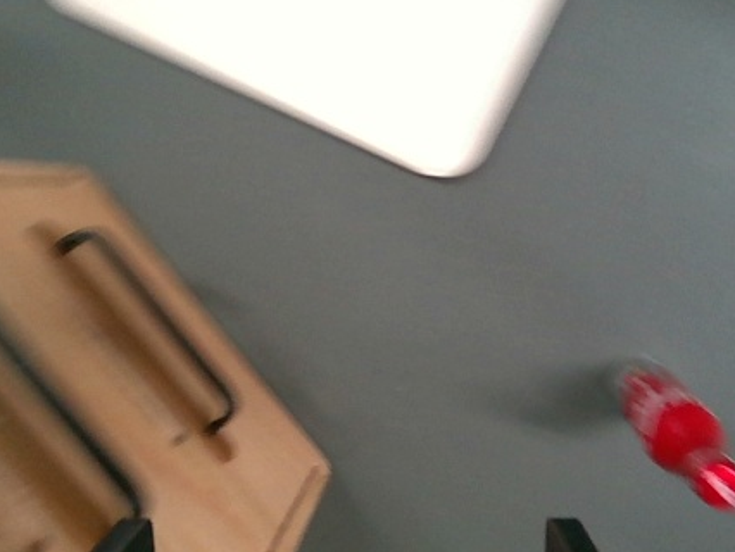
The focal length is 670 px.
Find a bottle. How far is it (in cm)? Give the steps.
Pixel: (680, 433)
Opposite edges: (656, 463), (708, 410)
Apparent span = √((708 − 656)² + (463 − 410)²) = 74 px
Real span ≈ 5.2 cm
Depth = focal length × real span ÷ apparent span = 670 × 5.2 ÷ 74 = 47.1 cm
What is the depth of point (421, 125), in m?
0.544
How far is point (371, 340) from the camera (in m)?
0.583
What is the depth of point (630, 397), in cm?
52.7
